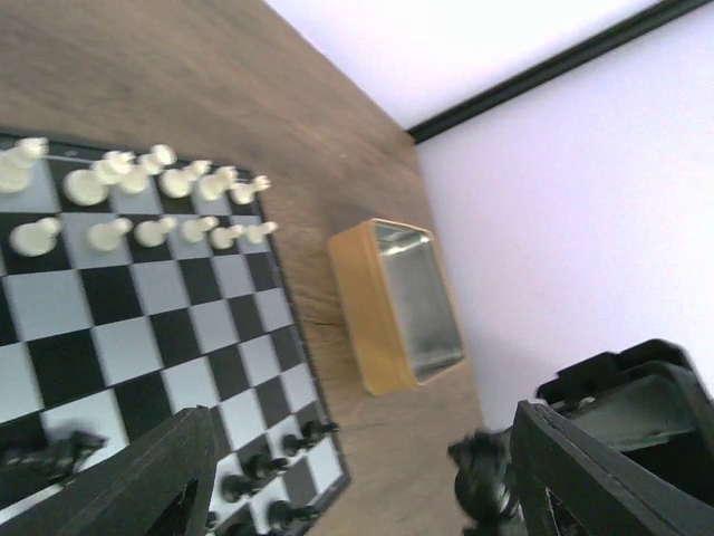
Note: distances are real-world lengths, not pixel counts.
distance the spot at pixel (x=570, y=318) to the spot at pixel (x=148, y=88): 68.9 centimeters
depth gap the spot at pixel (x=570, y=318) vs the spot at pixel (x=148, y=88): 40.1 centimeters
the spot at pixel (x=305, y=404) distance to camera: 34.6 centimeters
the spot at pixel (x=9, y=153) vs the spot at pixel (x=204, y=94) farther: the spot at pixel (x=204, y=94)
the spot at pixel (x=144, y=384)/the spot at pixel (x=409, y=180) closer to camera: the spot at pixel (x=144, y=384)
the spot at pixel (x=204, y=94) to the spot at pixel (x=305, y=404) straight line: 28.2 centimeters
